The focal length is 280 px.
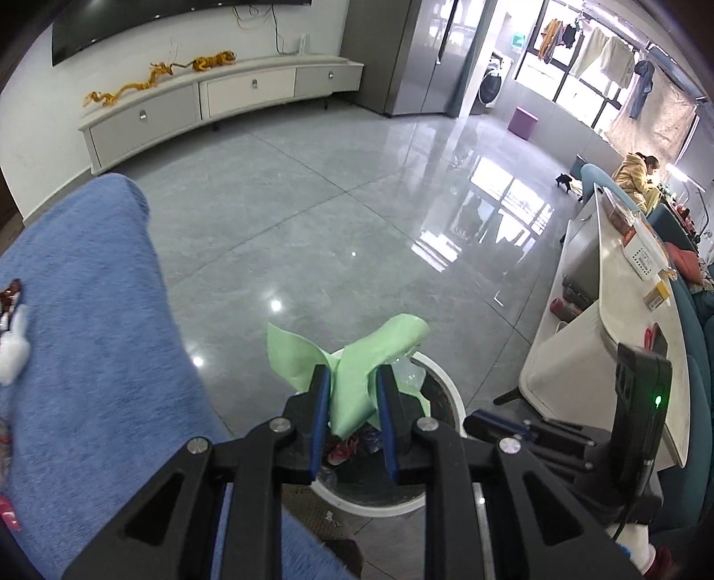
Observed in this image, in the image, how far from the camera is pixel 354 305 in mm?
733

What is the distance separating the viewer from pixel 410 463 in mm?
65

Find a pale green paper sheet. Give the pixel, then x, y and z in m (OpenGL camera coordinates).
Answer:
[357,362], at (0.002, -0.027, -0.119)

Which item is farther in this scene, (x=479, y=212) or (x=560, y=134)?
(x=560, y=134)

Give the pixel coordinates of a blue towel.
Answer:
(89, 312)

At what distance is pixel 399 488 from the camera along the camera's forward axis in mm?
330

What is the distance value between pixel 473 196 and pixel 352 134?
2.484 feet

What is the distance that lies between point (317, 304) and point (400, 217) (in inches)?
19.52

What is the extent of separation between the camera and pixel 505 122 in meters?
2.705

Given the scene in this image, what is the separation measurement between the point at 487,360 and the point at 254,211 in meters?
0.890

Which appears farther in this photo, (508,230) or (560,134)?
(560,134)

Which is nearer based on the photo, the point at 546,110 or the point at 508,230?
the point at 508,230

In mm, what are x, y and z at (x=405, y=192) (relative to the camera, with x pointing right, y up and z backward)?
(219, 459, -1086)

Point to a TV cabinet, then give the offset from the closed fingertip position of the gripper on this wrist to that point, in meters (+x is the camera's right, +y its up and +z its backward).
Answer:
(201, 98), offset (-0.764, 1.051, -0.804)

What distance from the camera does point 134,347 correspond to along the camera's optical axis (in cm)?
13.2

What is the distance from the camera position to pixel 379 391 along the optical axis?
98mm

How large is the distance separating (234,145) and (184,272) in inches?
33.37

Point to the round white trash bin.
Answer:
(446, 393)

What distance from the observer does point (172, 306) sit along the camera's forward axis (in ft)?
2.087

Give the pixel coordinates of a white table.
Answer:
[625, 312]

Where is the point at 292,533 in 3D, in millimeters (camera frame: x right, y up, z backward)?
(-36, -138, -116)

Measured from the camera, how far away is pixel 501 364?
0.701 m
